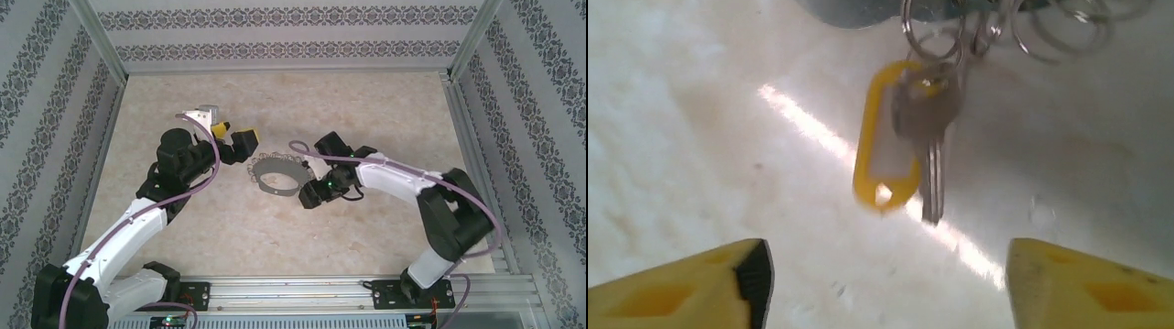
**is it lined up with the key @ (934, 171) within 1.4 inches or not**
Yes.

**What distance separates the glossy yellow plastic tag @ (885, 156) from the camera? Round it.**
Roughly 5 inches.

